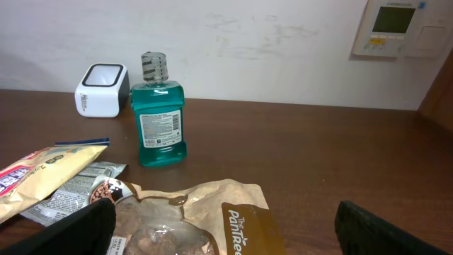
To bring the snack packet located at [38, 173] to the horizontal middle of the image, push it to the right.
The way the blue bottle must go, vertically in the frame, to land at the snack packet is down.
With the camera unmoved, the horizontal direction the blue bottle must move in to be centred is right.
The horizontal direction the barcode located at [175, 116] must move in the image to reach the snack packet is left.
